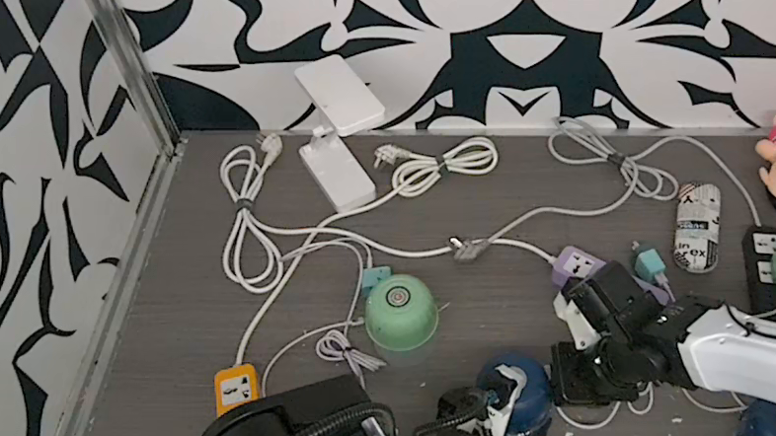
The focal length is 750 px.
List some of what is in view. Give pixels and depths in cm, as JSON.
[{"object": "white folding desk lamp", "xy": [345, 107], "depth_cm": 91.0}, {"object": "cream thick power cord", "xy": [468, 249], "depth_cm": 104.9}]
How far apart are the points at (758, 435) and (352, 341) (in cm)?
50.3
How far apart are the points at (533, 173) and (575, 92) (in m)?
0.157
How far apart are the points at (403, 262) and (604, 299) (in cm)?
40.3
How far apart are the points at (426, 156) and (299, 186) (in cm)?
20.2
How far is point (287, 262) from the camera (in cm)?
105.2
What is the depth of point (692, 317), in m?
0.661
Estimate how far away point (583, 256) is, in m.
1.036
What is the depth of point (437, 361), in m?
0.961
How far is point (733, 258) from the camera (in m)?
1.070
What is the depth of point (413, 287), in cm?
90.7
